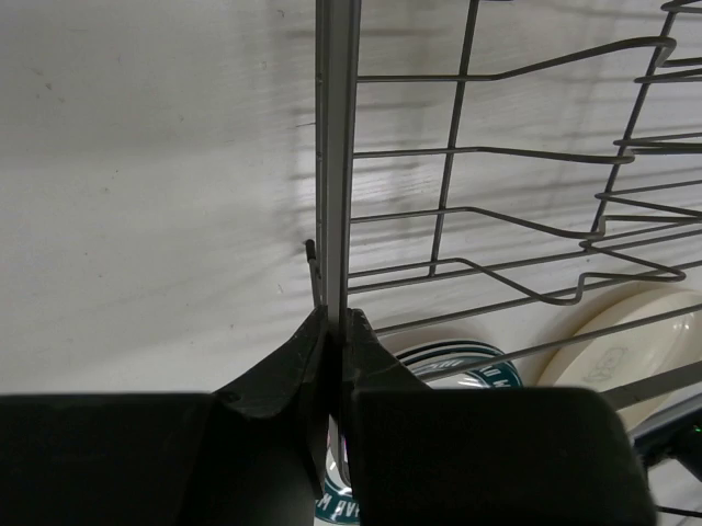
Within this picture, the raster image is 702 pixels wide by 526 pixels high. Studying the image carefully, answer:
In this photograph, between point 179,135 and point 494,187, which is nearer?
point 179,135

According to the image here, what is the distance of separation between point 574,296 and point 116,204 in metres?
0.313

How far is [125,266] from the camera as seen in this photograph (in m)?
0.197

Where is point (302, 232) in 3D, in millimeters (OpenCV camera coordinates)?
(-27, -19, 220)

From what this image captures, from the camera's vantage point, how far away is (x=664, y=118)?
0.264 metres

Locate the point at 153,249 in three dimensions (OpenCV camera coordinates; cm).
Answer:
(-9.3, -0.9, 19.7)

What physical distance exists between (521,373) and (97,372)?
30.8 cm

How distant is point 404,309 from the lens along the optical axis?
274mm

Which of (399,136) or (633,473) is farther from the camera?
(399,136)

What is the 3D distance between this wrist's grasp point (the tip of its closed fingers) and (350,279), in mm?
97

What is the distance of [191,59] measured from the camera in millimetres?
163

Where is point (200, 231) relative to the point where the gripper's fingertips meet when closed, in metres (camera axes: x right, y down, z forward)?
(-0.066, -0.034, 0.051)

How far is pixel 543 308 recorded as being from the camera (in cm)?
32.4

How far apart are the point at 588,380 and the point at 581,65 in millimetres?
280

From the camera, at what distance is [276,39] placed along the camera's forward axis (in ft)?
0.557

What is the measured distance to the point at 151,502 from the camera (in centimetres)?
2.9

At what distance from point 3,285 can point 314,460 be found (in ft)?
0.574

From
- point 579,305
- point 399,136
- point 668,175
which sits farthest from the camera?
point 579,305

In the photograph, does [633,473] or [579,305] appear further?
[579,305]

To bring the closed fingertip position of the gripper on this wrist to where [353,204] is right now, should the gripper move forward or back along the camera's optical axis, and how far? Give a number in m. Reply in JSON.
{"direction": "forward", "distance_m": 0.071}

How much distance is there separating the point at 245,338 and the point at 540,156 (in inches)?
7.77

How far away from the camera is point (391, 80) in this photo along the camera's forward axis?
19.4 cm

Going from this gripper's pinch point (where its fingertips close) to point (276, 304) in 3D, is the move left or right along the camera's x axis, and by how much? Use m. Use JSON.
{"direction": "left", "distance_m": 0.037}

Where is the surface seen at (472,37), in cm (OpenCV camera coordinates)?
(5.5, -10.7, 19.7)

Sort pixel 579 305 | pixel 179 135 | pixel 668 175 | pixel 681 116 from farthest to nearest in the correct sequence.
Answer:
pixel 579 305, pixel 668 175, pixel 681 116, pixel 179 135

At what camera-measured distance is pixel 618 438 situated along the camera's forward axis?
0.032m

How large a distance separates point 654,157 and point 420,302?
0.598ft
